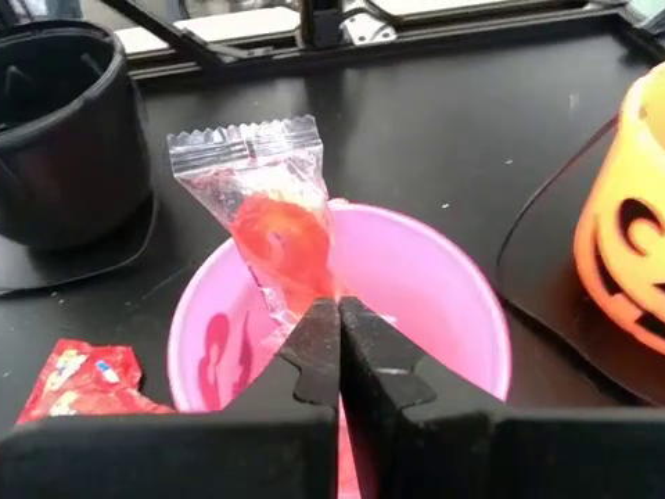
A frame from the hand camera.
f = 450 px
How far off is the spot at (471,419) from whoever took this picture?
4.6 centimeters
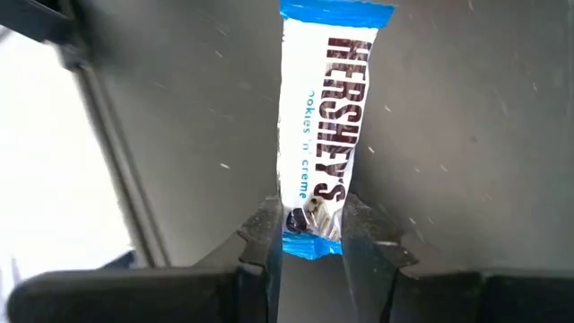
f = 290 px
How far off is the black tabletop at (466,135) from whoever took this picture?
14.0 centimeters
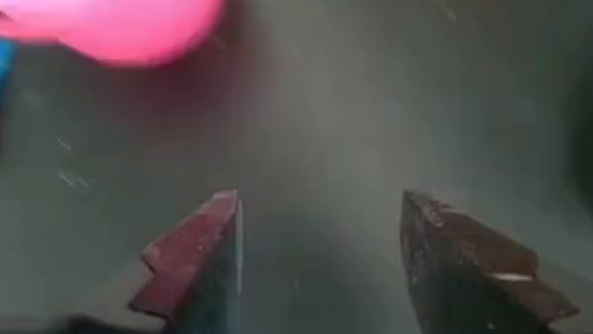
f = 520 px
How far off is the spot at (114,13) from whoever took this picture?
20.0 centimeters
